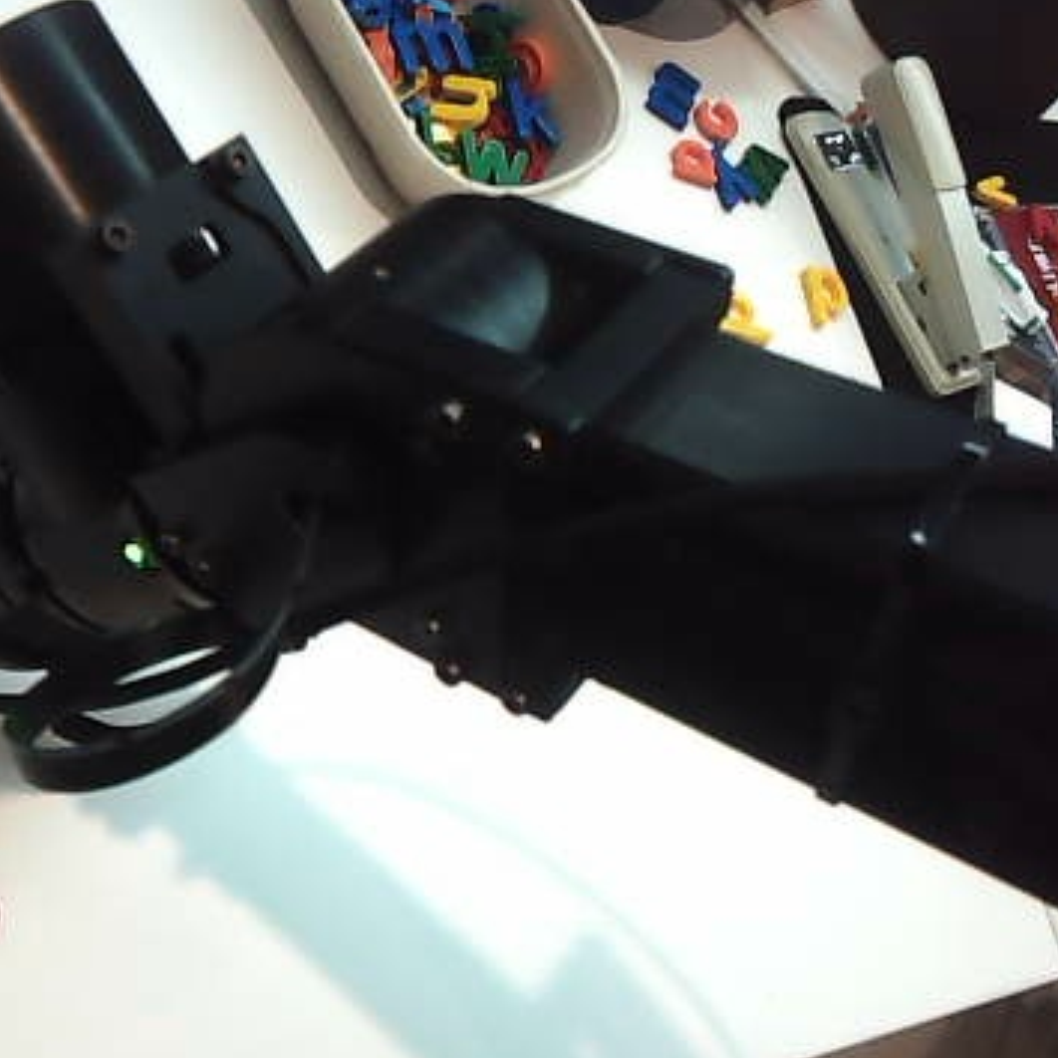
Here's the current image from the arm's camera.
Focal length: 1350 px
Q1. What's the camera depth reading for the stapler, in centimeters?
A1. 68.5

